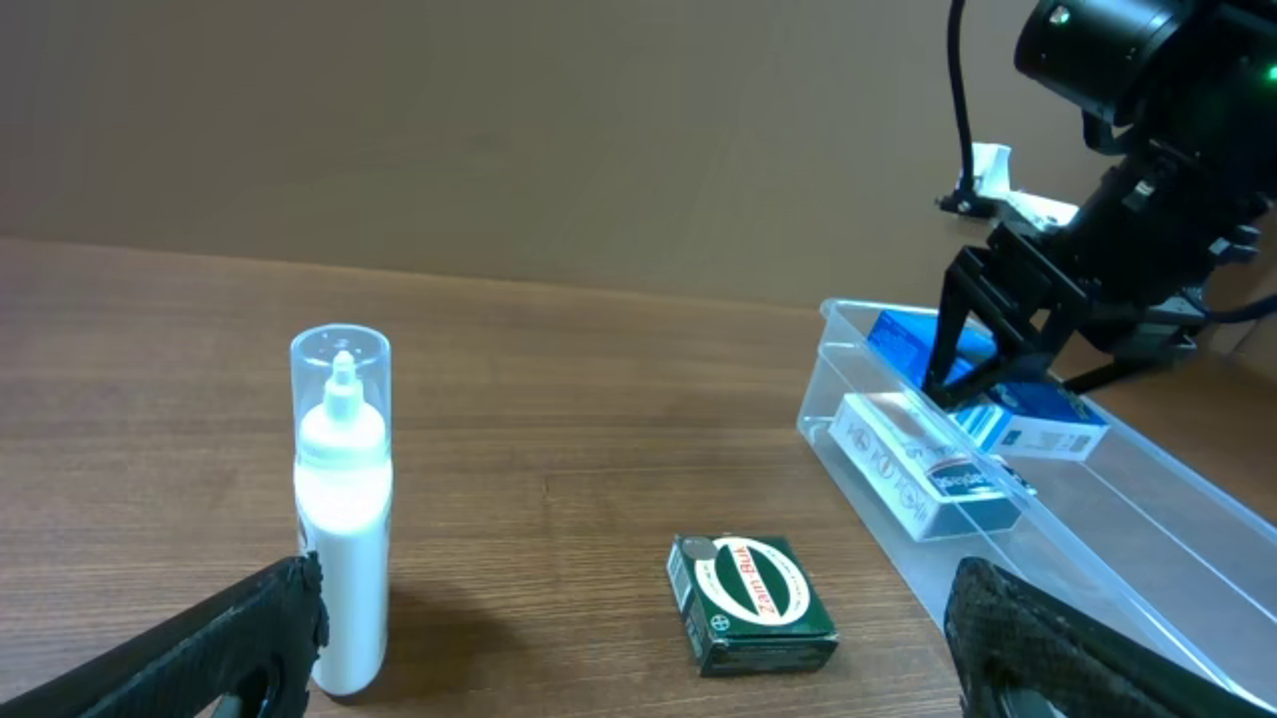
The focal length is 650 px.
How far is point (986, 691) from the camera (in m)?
0.09
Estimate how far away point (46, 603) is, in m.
0.26
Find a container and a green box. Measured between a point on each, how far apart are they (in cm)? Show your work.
Container: pixel (1132, 539), depth: about 36.2 cm
Green box: pixel (755, 619), depth: about 28.7 cm
Offset across the image: about 22.8 cm
Depth offset = 36.2 - 28.7 = 7.5 cm
Distance = sqrt(offset across the image^2 + depth offset^2) = sqrt(22.8^2 + 7.5^2) = 24.0 cm
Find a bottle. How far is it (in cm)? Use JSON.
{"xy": [344, 471], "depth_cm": 19.9}
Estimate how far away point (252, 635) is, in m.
0.08
